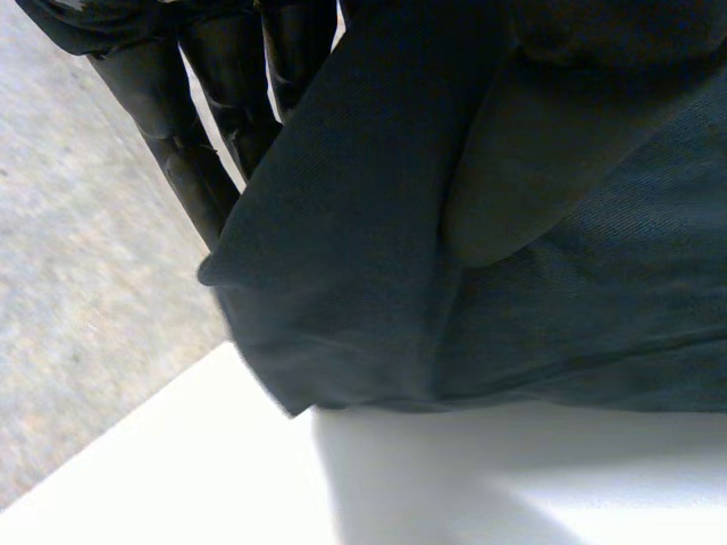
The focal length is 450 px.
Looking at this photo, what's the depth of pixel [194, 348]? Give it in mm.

approx. 612mm

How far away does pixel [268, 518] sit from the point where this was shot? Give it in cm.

approx. 26.9cm

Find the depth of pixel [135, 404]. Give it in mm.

approx. 579mm

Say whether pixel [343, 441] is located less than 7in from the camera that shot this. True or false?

false

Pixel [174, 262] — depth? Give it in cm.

approx. 59.3cm

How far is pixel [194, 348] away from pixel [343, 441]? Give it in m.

approx. 0.383m

